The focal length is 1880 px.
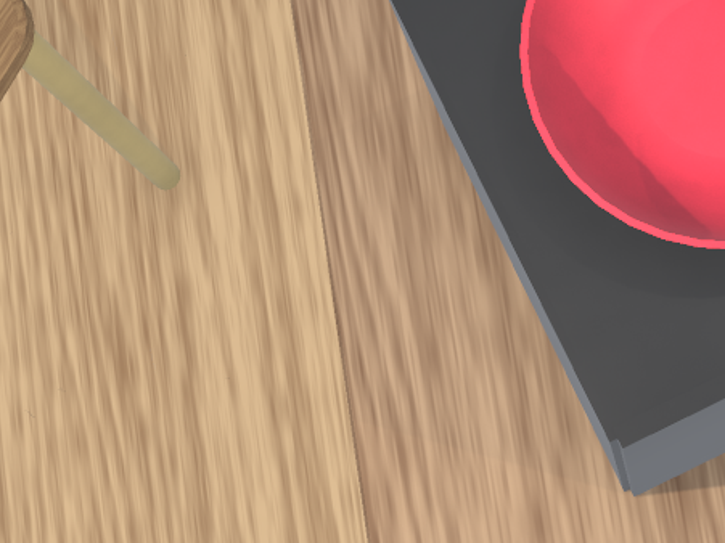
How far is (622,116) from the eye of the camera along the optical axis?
76.3 cm

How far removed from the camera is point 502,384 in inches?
40.10

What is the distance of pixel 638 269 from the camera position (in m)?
0.756

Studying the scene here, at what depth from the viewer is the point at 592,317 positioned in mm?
755

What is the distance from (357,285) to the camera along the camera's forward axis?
41.03 inches

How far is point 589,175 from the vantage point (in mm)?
730

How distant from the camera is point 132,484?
1778 mm

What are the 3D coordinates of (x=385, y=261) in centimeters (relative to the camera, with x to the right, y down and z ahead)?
(1.3, -0.6, 104.2)

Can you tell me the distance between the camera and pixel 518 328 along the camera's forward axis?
1.023m

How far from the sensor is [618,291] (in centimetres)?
75.5
